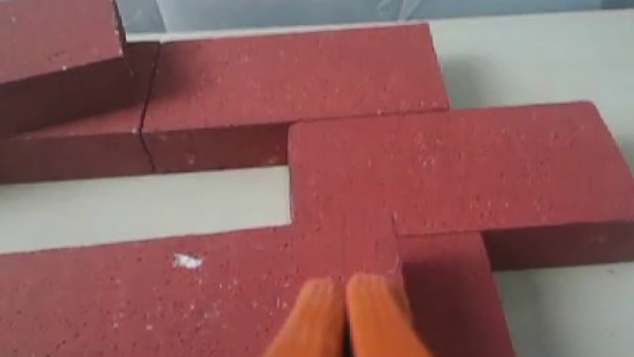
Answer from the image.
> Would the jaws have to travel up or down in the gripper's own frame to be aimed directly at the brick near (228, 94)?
In the tool frame, the vertical direction toward the brick near (228, 94) is down.
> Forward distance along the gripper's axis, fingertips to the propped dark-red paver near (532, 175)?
The forward distance from the fingertips along the approach axis to the propped dark-red paver near (532, 175) is 0.34 m.
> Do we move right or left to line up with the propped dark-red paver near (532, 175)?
Horizontally, the propped dark-red paver near (532, 175) is offset from the gripper to the right.
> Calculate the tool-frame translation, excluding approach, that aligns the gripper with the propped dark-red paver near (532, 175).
The sideways and vertical offset from the gripper's axis to the propped dark-red paver near (532, 175) is 0.13 m right and 0.11 m down.
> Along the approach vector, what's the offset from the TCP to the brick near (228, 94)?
Depth-wise, along the approach, the brick near (228, 94) lies in front of the fingers by 0.43 m.
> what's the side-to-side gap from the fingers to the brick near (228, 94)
Seen from the wrist camera, the brick near (228, 94) is offset from the fingertips by 0.09 m left.
